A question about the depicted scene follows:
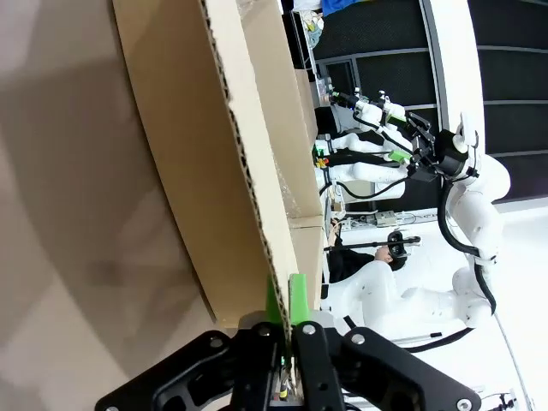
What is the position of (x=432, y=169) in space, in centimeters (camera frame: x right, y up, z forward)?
(31.7, 8.0, 55.9)

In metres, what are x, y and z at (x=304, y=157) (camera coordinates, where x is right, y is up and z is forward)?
(0.047, 0.081, 0.472)

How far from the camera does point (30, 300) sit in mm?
116

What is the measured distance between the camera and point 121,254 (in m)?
0.189

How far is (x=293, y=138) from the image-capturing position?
1.513ft

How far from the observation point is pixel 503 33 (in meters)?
3.010

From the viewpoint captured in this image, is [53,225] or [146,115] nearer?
[53,225]

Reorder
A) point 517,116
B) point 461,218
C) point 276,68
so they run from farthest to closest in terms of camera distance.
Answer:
1. point 517,116
2. point 461,218
3. point 276,68

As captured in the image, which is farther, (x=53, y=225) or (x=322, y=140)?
(x=322, y=140)

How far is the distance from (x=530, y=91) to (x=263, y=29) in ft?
16.715

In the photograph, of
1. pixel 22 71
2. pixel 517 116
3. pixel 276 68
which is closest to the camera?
pixel 22 71

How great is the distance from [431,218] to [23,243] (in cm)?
538.3

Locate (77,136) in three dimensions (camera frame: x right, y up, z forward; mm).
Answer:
(-118, 44, 157)

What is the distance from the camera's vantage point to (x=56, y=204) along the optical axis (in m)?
0.141

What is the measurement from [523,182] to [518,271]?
1906 mm

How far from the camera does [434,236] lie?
4.447 m

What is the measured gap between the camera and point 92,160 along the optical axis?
16.9 cm

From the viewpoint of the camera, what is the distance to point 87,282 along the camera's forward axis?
0.157 metres

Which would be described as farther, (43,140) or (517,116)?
(517,116)

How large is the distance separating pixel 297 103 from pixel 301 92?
5.655ft

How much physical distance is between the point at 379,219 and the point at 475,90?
2.488 meters

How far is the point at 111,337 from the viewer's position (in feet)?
0.548

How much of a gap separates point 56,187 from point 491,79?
4.956m
